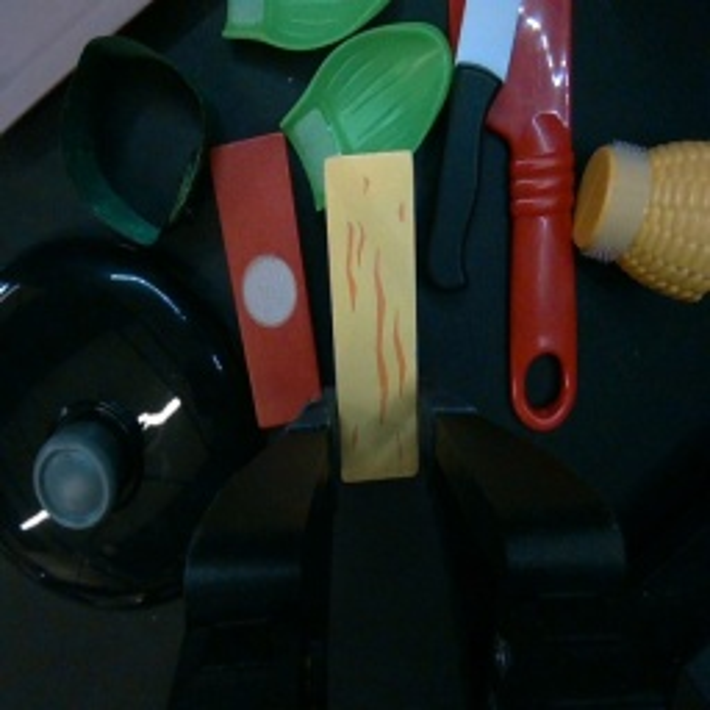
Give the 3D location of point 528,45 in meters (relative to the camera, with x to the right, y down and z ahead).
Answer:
(0.057, -0.076, 0.143)

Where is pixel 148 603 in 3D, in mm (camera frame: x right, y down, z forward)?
(-84, 75, 173)

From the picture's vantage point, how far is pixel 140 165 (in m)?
0.147

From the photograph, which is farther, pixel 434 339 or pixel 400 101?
pixel 434 339

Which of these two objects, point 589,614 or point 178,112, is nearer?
point 589,614

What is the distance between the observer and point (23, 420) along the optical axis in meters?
0.153

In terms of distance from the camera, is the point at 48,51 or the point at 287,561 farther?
the point at 48,51

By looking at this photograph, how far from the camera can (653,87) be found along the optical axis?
0.507 ft

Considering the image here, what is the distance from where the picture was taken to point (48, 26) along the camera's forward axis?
0.134 m

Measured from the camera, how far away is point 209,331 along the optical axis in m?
0.152

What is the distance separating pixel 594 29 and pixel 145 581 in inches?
8.88

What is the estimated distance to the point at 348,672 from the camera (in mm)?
199

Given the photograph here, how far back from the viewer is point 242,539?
0.241 feet

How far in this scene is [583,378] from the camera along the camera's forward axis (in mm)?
175

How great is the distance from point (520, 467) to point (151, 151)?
0.136 meters

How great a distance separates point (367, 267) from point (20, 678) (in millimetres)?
207

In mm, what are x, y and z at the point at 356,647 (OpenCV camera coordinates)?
(0, 100, 197)

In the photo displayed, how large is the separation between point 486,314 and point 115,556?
15.8 centimetres

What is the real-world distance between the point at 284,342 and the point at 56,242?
81 millimetres

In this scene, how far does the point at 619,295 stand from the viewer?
16.9 cm

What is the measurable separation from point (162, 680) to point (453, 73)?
0.222 metres
